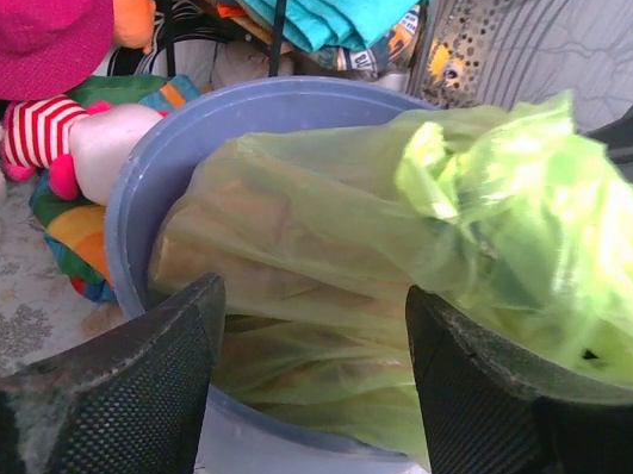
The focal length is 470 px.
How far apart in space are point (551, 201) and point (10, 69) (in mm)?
487

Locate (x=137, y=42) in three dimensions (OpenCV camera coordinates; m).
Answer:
(-0.213, -0.232, 0.546)

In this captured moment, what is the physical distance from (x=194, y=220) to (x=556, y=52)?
0.773m

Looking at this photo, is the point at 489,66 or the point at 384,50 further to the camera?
the point at 489,66

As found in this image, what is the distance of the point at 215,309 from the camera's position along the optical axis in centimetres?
13.9

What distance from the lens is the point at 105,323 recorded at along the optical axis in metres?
0.463

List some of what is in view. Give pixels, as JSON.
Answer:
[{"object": "bag", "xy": [415, 234]}]

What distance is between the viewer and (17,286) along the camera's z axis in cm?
47.5

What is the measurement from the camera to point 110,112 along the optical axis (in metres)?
0.501

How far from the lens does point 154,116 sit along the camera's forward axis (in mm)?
521

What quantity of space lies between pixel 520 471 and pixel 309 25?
0.463m

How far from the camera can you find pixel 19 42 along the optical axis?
1.272ft

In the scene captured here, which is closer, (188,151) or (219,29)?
(188,151)

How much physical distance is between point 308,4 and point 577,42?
0.504 m

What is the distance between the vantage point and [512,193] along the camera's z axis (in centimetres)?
12.9

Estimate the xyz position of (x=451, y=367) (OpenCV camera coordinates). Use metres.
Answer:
(0.029, 0.028, 0.099)

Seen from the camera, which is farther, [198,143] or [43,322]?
[43,322]

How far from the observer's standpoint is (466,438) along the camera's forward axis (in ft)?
0.289
